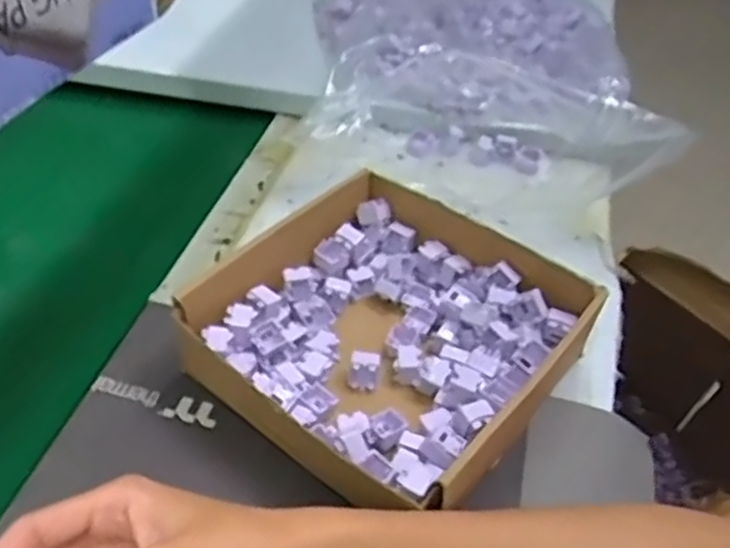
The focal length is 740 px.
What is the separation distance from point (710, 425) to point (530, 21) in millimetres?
731

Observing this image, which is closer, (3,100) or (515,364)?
(3,100)

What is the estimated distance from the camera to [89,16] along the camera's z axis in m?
0.34

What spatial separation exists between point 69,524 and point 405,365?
23.6 centimetres

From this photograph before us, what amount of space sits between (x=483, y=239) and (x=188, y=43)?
0.82 meters

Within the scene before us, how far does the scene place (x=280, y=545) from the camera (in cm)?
32.9

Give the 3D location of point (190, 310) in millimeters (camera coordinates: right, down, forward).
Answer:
(-107, 22, 452)

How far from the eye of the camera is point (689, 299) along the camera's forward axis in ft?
3.23

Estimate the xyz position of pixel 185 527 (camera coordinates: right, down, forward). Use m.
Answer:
(-0.079, 0.112, 0.327)

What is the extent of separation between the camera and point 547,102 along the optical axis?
631mm

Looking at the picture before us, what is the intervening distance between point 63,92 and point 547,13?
0.53 meters

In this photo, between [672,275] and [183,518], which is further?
[672,275]

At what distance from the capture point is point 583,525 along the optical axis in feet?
1.24

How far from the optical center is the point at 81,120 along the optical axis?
72.2 centimetres

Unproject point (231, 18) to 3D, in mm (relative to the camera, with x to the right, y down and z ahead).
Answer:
(-209, -400, 1156)

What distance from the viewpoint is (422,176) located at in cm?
71.3

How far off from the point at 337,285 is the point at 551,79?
0.37 metres

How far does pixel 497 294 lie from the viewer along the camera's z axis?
520 millimetres

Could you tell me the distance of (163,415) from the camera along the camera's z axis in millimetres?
472

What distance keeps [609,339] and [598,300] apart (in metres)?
0.08

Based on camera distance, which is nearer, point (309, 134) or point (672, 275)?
point (309, 134)

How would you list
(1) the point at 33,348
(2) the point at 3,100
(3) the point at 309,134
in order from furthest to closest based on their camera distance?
(3) the point at 309,134 → (1) the point at 33,348 → (2) the point at 3,100

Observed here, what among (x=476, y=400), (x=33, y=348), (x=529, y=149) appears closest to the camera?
(x=476, y=400)
